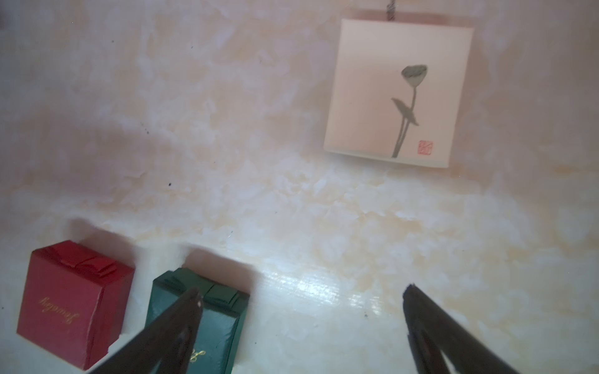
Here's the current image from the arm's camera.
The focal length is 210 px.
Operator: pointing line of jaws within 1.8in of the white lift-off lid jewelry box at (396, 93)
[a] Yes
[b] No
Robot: b
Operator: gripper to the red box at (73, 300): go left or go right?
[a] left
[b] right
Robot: a
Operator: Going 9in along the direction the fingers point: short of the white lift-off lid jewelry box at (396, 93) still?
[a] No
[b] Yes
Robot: a
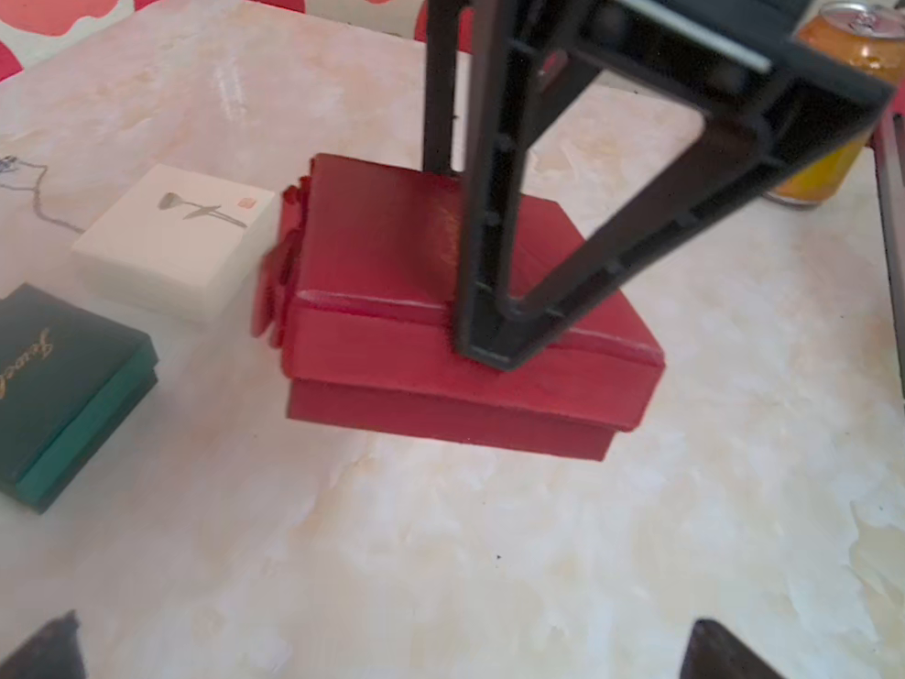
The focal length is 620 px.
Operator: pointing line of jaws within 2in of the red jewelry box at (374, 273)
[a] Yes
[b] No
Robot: a
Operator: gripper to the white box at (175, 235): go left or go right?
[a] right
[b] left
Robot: b
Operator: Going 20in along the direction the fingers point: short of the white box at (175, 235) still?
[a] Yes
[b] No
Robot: b
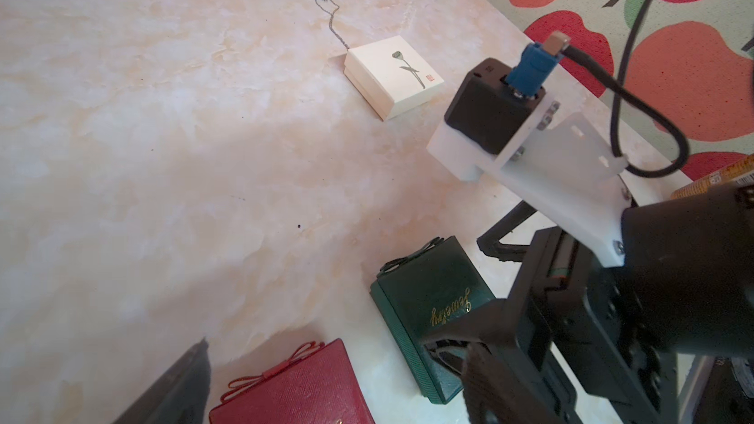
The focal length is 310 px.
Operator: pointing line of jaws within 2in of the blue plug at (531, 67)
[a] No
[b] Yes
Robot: a
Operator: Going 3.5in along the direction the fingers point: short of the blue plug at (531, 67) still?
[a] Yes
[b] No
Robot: b
